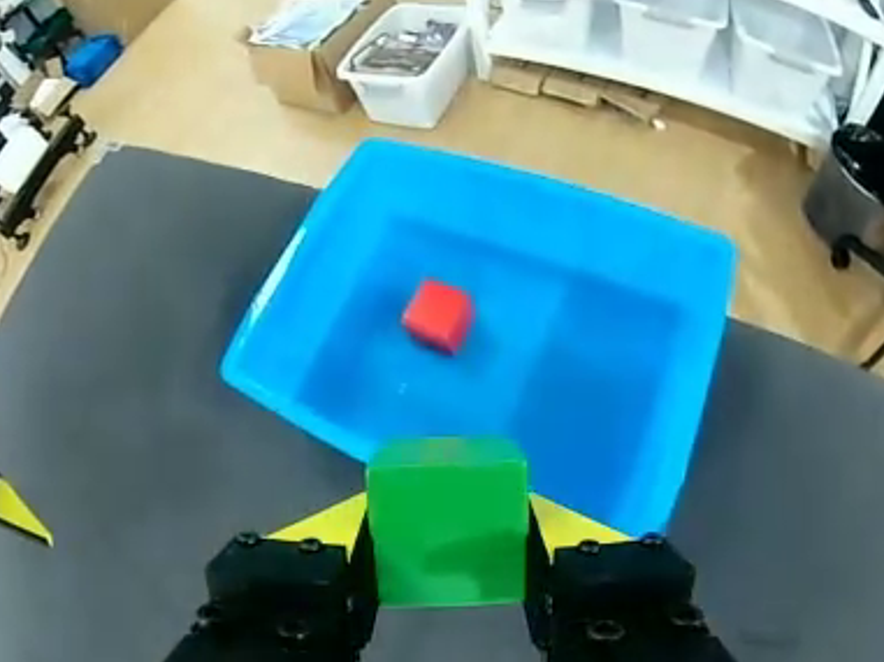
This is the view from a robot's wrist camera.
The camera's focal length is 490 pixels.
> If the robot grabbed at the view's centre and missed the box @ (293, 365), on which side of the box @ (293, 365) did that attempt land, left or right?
right
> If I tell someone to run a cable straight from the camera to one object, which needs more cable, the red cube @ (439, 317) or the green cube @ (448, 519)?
the red cube
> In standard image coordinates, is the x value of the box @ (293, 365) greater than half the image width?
no
